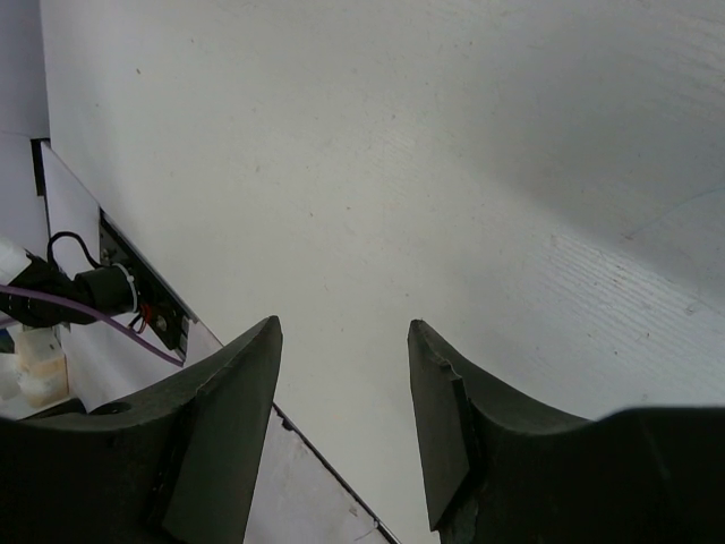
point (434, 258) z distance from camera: 27.0cm
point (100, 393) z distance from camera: 83.9cm
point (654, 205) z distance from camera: 19.0cm
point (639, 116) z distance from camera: 18.5cm
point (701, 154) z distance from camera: 17.5cm
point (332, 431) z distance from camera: 38.1cm
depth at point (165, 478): 6.3cm
